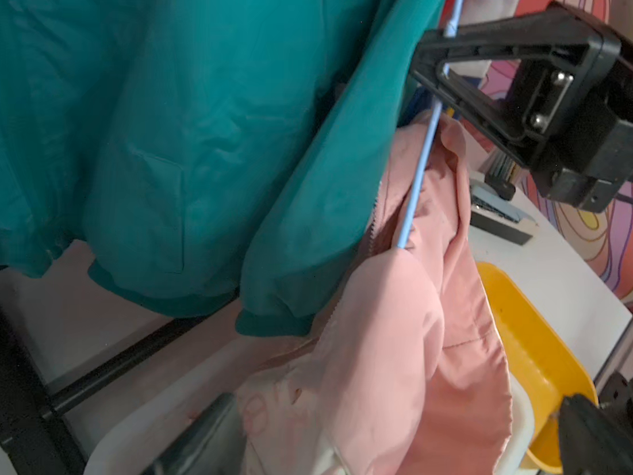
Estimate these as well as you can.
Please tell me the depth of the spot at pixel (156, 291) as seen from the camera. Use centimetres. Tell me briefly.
33.3 cm, roughly.
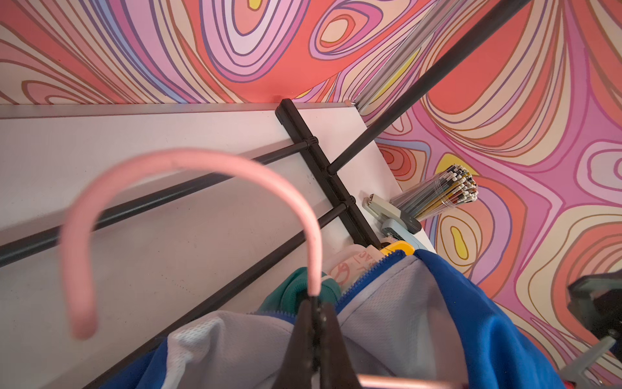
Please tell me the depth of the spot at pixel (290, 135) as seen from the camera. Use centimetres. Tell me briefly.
51.9 cm, roughly.
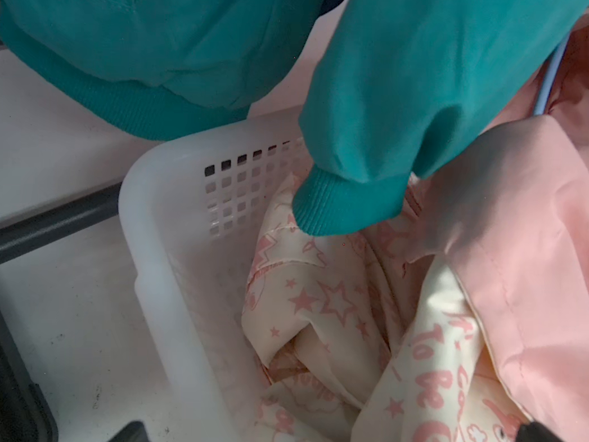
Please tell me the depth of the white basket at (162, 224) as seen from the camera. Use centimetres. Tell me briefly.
20.8 cm, roughly.
